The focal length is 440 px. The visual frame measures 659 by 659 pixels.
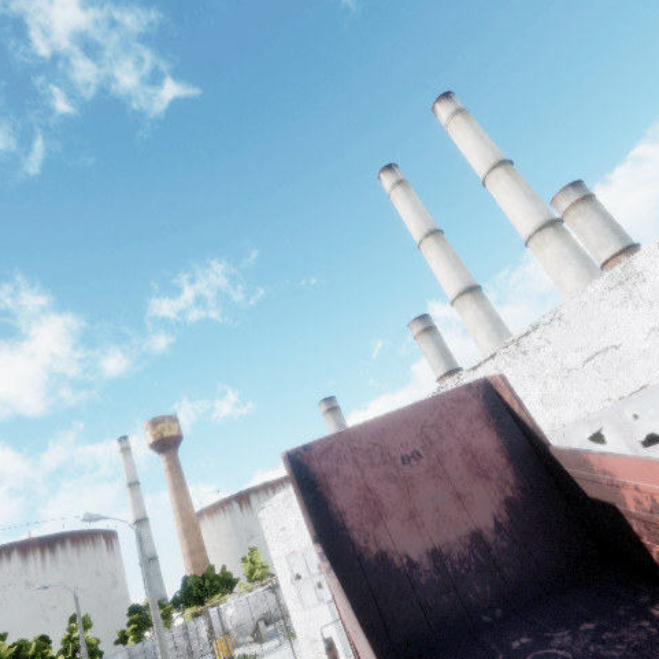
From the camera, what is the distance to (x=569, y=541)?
5034mm

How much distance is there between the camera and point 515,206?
32894 millimetres

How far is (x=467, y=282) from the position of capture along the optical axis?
35807 mm

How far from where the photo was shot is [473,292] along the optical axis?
35378 millimetres

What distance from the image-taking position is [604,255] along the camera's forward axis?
71.7 meters

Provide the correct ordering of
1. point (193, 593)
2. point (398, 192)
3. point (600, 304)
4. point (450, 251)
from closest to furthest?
1. point (600, 304)
2. point (450, 251)
3. point (398, 192)
4. point (193, 593)

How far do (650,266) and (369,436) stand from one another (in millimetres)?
9012

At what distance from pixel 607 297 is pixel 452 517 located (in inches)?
344

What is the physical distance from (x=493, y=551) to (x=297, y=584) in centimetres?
1821

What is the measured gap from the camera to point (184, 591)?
49.8m

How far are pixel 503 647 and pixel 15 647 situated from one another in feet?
168

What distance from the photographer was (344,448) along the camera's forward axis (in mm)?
5587

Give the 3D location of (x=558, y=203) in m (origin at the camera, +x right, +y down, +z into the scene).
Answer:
(37.59, -20.28, 77.31)

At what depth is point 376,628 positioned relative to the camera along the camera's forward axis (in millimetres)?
4491

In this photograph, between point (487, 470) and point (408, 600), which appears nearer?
point (408, 600)

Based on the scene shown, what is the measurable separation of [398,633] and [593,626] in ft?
6.08

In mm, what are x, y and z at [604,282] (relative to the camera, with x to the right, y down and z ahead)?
(6768, -1068, 11438)

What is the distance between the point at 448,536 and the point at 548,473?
1.52 m

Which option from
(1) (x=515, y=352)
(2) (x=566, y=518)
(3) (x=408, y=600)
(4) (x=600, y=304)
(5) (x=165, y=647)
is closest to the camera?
(3) (x=408, y=600)

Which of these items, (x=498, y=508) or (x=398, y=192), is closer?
(x=498, y=508)

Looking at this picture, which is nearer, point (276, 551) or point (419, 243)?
point (276, 551)

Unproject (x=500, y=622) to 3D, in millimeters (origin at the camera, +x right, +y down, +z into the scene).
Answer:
(1796, 3103, 4472)

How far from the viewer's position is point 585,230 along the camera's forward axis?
7380cm
